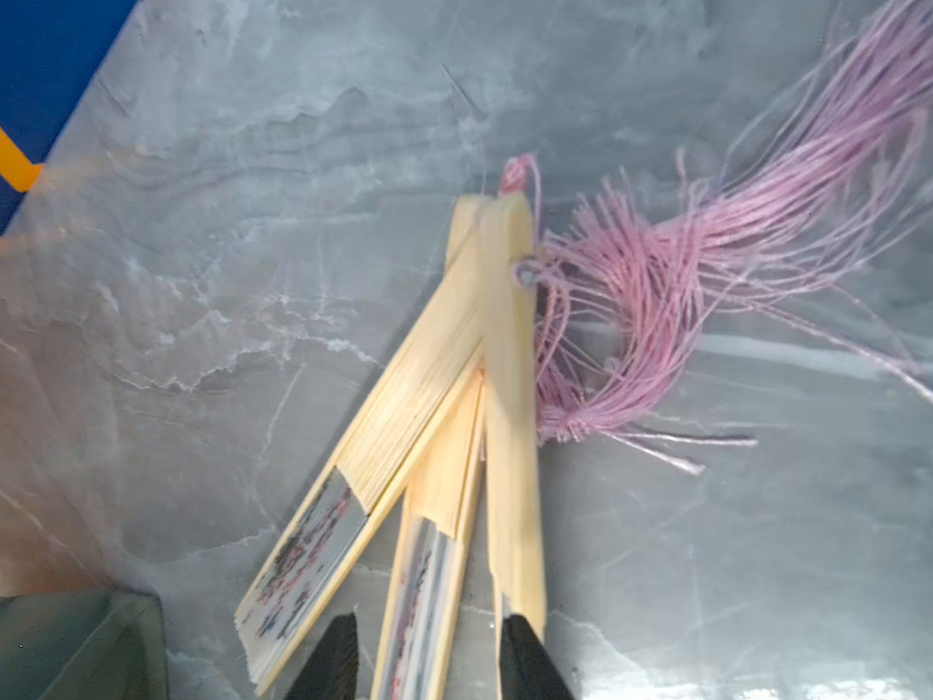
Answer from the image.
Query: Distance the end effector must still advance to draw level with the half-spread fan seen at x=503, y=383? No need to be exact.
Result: Something like 6 centimetres.
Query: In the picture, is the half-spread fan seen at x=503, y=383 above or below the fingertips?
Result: The half-spread fan seen at x=503, y=383 appears above the fingertips in the picture.
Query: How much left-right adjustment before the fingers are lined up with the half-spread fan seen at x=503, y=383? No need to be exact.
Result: 2 centimetres right, roughly.
